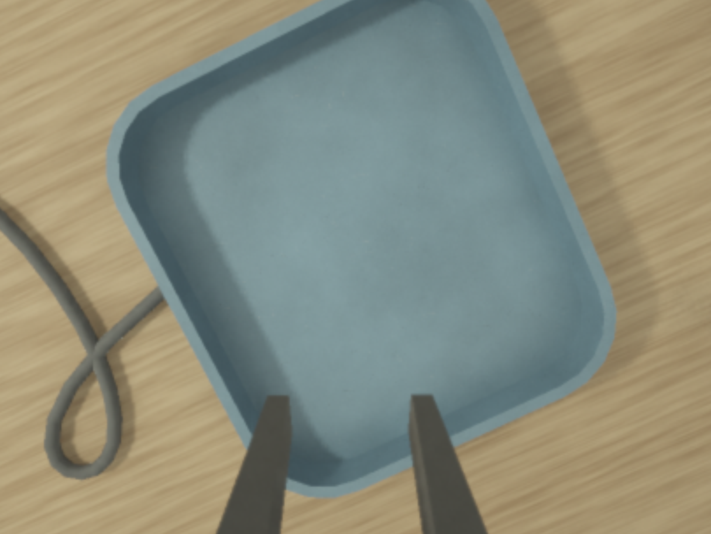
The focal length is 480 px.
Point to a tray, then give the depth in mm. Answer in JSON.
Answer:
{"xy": [366, 225], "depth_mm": 222}

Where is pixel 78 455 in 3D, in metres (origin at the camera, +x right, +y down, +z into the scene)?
(-0.139, 0.093, 0.236)

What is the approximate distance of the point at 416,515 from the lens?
0.809ft

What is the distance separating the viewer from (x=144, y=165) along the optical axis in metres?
0.214

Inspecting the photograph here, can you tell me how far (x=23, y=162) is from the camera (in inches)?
8.45

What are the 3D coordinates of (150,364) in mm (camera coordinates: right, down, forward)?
(-101, 47, 230)

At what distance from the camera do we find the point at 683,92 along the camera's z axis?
0.726 ft

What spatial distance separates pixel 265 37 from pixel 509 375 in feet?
0.618

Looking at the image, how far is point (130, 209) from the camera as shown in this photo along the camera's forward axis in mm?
198

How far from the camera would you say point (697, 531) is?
0.253m

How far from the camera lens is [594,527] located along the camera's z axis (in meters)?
0.251

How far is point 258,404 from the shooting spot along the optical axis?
232 millimetres
